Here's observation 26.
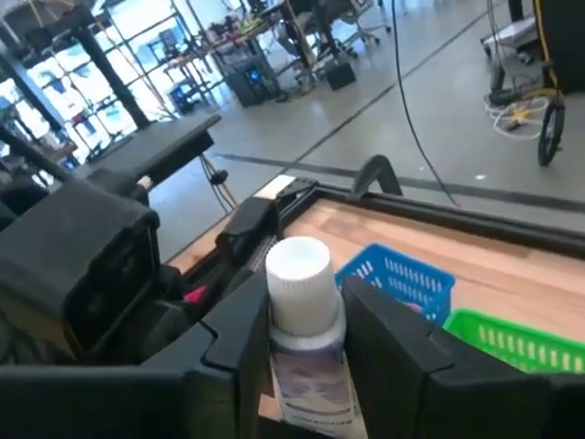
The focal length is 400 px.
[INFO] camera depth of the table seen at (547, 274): 0.38 meters
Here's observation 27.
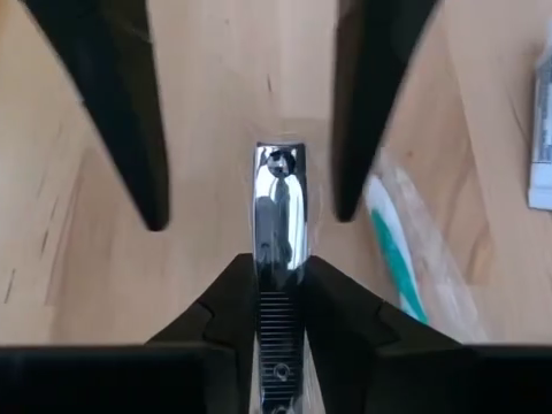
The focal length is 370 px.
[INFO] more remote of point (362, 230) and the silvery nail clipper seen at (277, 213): point (362, 230)
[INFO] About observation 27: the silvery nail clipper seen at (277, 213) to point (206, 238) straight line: 0.07 meters
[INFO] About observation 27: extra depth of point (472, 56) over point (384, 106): 0.12 meters
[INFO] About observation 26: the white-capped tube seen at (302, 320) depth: 0.09 meters
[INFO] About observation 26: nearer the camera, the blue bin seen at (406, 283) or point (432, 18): the blue bin seen at (406, 283)
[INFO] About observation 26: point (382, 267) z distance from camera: 0.44 meters
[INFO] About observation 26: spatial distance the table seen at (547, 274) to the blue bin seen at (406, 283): 0.13 meters
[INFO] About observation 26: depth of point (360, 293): 0.09 meters
